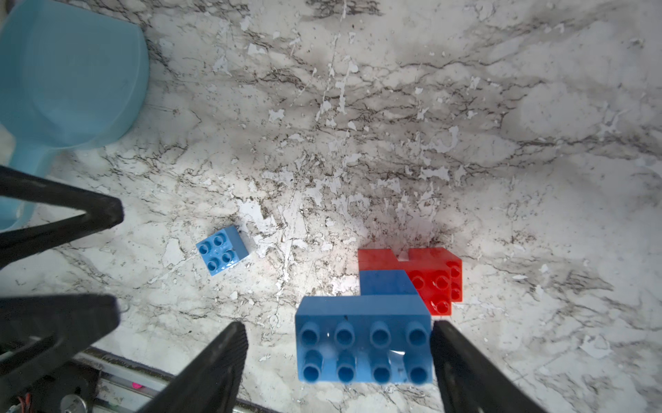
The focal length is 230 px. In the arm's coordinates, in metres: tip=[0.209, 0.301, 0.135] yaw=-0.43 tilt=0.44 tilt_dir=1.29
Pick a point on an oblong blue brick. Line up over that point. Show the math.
Oblong blue brick: pixel (364, 343)
Going straight down, the gripper lands at: (335, 327)
Error right in the image ≈ 0.013 m
Error up in the image ≈ -0.006 m
Image right, in the arm's axes = (cos(yaw), sin(yaw)) = (cos(-0.43), sin(-0.43)) = (0.909, -0.417)
Image up, in the arm's axes = (-sin(yaw), cos(yaw)) = (0.417, 0.909)
Move = error right · image right + error up · image up = 0.013 · (0.909, -0.417) + (-0.006) · (0.417, 0.909) = (0.009, -0.011) m
Target = tip + move = (0.209, 0.301) + (0.009, -0.011) = (0.218, 0.290) m
Length of the move = √(0.009² + (-0.011)²) = 0.014 m
Lined up to begin with (within 0.02 m)? 0.014 < 0.02, so yes
